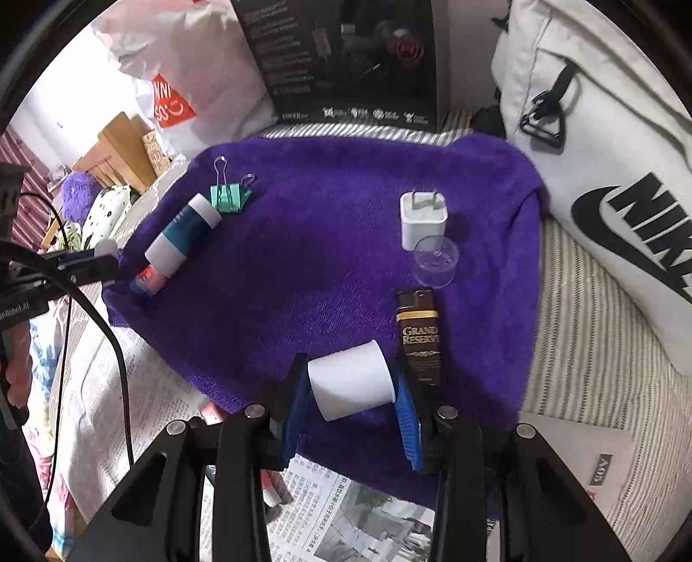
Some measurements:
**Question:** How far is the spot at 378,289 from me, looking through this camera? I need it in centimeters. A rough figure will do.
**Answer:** 16 cm

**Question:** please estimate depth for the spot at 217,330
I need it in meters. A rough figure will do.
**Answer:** 0.17 m

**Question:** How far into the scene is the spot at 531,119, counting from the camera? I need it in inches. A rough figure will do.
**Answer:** 5 in

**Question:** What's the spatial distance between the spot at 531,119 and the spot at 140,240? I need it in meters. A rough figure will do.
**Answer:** 0.35 m

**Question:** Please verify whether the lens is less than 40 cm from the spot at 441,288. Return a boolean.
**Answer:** True

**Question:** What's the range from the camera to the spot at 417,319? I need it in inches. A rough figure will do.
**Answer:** 5 in

